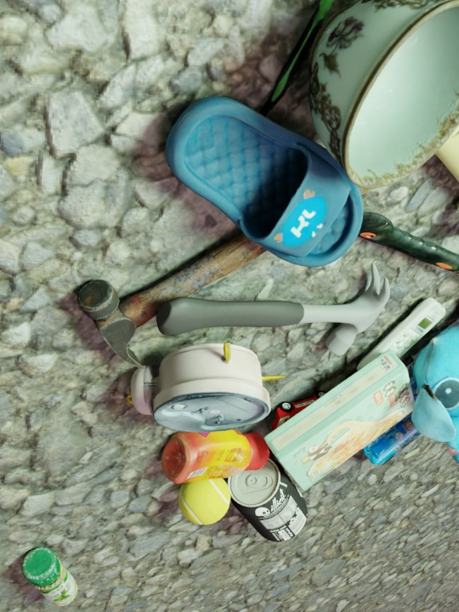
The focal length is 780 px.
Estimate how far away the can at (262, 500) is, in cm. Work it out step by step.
Edge pixels: (244, 471), (294, 537)
Real size parallel to the image plane: about 11.1 cm
Size in pixels = sqrt((294 - 244)^2 + (537 - 471)^2) = 83 px
Distance = focal length * real size / size in pixels = 780 * 11.1 / 83 = 104.3 cm
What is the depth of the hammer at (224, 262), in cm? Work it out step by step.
Edge pixels: (77, 304), (387, 286)
Real size parallel to the image plane: about 29.6 cm
Size in pixels = sqrt((387 - 77)^2 + (304 - 286)^2) = 311 px
Distance = focal length * real size / size in pixels = 780 * 29.6 / 311 = 74.2 cm
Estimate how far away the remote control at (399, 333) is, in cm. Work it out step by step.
Edge pixels: (358, 370), (434, 298)
Real size parallel to the image plane: about 13.4 cm
Size in pixels = sqrt((434 - 358)^2 + (370 - 298)^2) = 105 px
Distance = focal length * real size / size in pixels = 780 * 13.4 / 105 = 99.5 cm
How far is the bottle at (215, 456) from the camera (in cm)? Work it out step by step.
Edge pixels: (161, 461), (268, 447)
Real size parallel to the image plane: about 13.1 cm
Size in pixels = sqrt((268 - 161)^2 + (461 - 447)^2) = 108 px
Distance = focal length * real size / size in pixels = 780 * 13.1 / 108 = 94.6 cm
